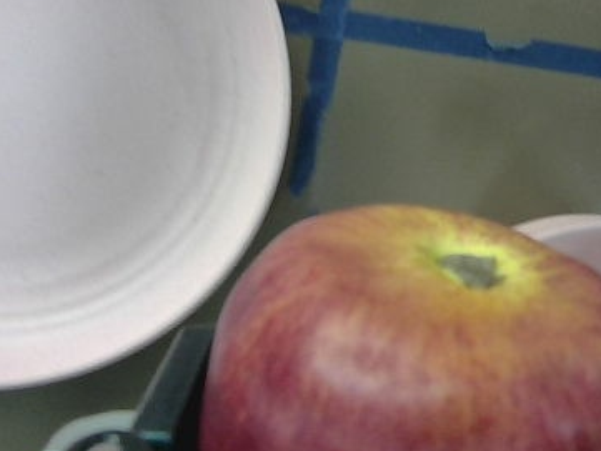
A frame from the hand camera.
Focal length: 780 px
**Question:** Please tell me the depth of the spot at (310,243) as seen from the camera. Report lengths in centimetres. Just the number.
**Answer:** 13.5

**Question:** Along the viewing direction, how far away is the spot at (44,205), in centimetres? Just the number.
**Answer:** 27.9

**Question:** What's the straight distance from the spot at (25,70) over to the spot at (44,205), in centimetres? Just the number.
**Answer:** 4.7

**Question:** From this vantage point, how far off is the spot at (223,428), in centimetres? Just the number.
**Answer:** 11.9

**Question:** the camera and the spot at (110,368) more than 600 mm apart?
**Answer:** No

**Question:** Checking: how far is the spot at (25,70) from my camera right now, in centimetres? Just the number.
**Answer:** 26.3

